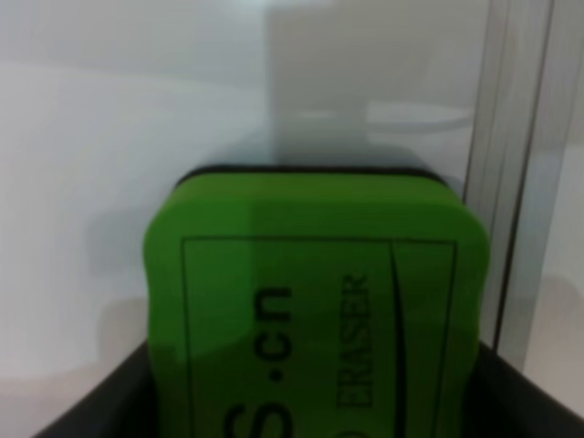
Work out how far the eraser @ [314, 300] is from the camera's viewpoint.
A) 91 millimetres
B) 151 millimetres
A)
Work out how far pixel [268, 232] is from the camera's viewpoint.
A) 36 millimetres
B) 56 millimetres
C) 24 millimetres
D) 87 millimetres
D)
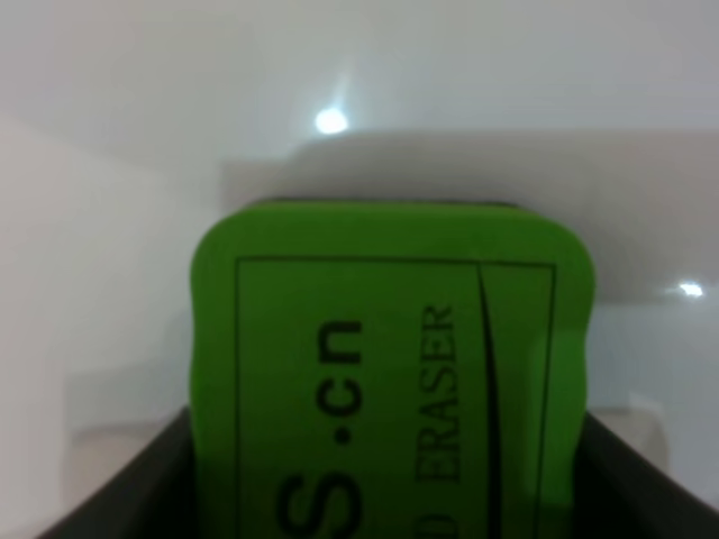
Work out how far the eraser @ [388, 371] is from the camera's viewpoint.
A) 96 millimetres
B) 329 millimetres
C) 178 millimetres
A)
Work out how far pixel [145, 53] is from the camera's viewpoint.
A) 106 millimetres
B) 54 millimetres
A)
